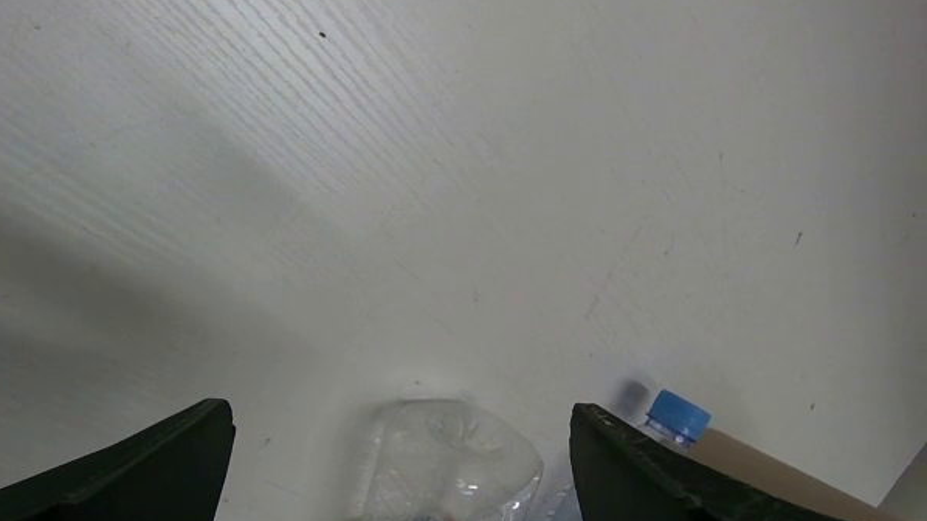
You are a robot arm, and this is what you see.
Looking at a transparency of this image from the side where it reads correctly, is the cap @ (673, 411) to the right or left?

right

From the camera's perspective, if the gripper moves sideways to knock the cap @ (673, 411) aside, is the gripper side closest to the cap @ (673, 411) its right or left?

right

